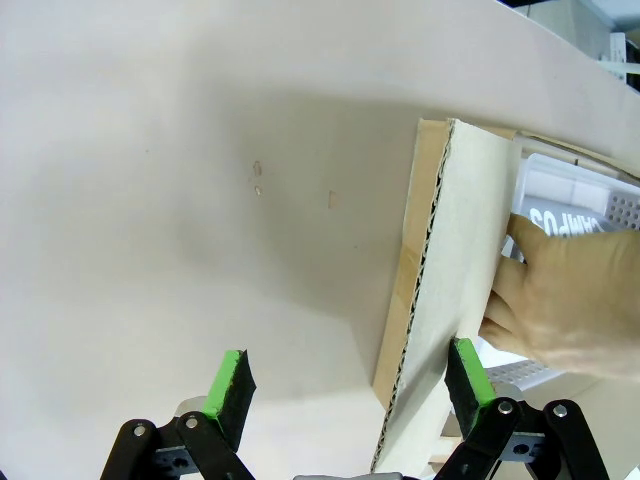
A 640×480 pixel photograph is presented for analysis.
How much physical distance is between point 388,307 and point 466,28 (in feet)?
0.800

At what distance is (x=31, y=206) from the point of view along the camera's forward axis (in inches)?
7.12

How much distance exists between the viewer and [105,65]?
16.9 centimetres

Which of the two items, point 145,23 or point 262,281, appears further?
point 262,281

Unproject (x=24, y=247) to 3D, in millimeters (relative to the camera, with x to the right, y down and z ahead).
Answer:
(-209, -7, 187)

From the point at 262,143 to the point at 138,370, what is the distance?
197mm

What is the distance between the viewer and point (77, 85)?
0.547ft

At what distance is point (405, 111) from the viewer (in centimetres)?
24.5

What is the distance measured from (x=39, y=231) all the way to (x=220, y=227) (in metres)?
0.130

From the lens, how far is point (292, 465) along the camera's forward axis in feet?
1.144

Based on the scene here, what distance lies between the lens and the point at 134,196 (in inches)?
8.11

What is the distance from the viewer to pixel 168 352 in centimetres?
25.3

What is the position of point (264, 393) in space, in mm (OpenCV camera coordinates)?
(-55, 118, 297)

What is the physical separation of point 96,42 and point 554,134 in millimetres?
396

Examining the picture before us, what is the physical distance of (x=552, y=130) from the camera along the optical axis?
29.8cm

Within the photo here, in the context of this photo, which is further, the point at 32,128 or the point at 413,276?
the point at 413,276

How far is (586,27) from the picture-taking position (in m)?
1.220

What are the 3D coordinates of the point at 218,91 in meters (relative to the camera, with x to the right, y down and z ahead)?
(-0.067, -0.103, 0.200)

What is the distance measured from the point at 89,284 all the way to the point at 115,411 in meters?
0.122

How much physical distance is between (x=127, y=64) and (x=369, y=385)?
0.332m
